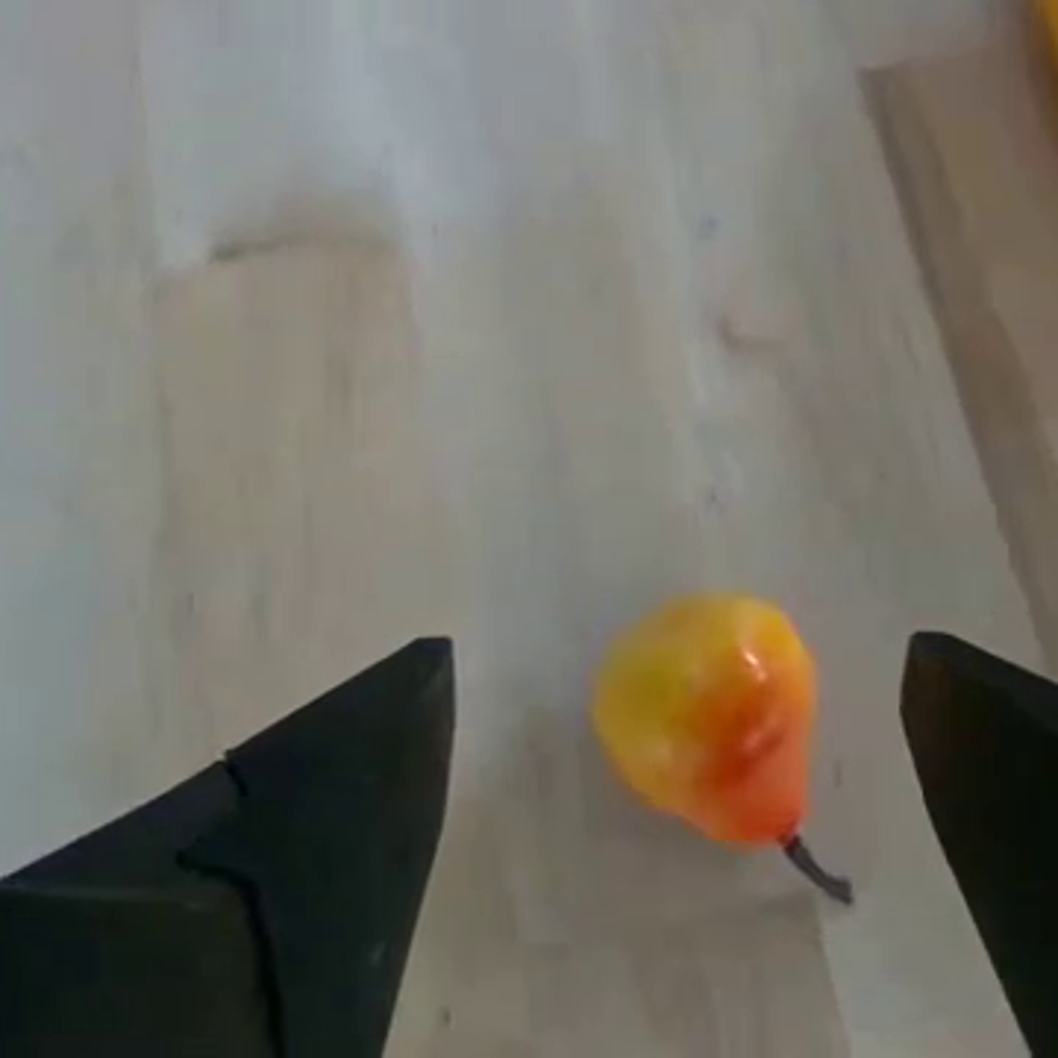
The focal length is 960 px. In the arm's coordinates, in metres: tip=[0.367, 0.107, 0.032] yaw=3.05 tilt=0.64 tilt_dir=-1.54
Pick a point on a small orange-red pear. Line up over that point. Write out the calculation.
Small orange-red pear: at (709, 721)
Going straight down, the gripper lands at: (705, 698)
Error right in the picture: about 0.000 m
Error up in the picture: about -0.003 m
Picture right, in the arm's axes = (cos(yaw), sin(yaw)) = (cos(3.05), sin(3.05)) = (-0.996, 0.091)
Picture up, in the arm's axes = (-sin(yaw), cos(yaw)) = (-0.091, -0.996)
Move = error right * picture right + error up * picture up = 0.000 * (-0.996, 0.091) + (-0.003) * (-0.091, -0.996) = (0.000, 0.003) m
Target = tip + move = (0.367, 0.107) + (0.000, 0.003) = (0.367, 0.110) m
Length of the move = sqrt(0.000^2 + 0.003^2) = 0.003 m
Already lined up (within 0.02 m)? 0.003 < 0.02, so yes
